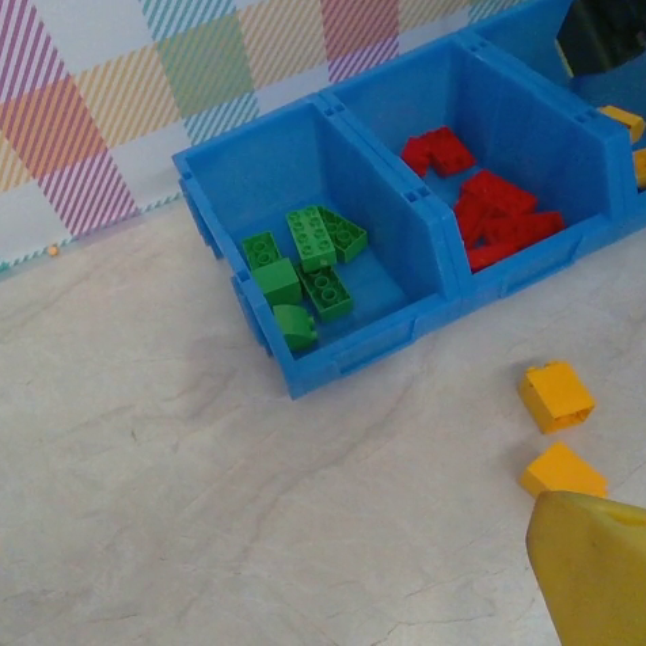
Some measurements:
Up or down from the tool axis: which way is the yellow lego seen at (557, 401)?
down
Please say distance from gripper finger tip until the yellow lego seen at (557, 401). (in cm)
35.7
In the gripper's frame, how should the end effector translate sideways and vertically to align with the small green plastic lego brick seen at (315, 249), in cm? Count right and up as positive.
[+5.4, -8.0]
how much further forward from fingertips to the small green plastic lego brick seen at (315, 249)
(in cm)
39.4
